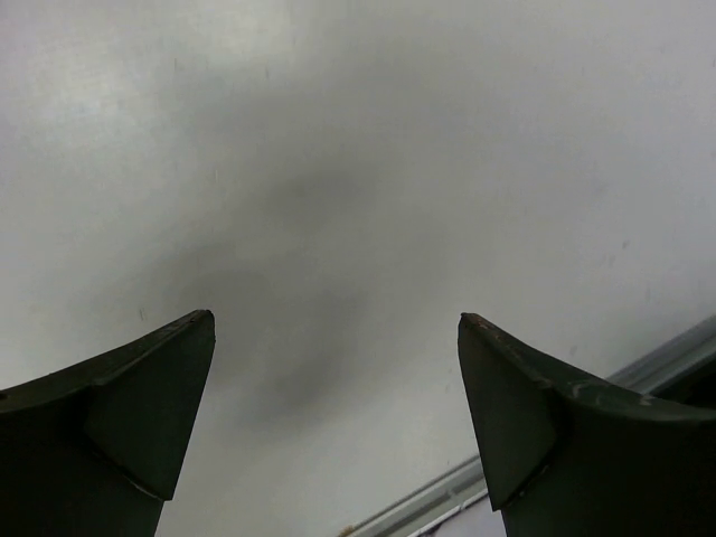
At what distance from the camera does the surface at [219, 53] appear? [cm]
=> 20.7 centimetres
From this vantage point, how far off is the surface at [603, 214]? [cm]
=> 30.9 centimetres
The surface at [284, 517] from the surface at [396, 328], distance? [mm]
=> 146 millimetres
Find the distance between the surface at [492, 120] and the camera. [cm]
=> 26.2 centimetres
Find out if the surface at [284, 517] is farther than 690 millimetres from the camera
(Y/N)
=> N
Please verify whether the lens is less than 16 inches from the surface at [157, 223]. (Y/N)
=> Y
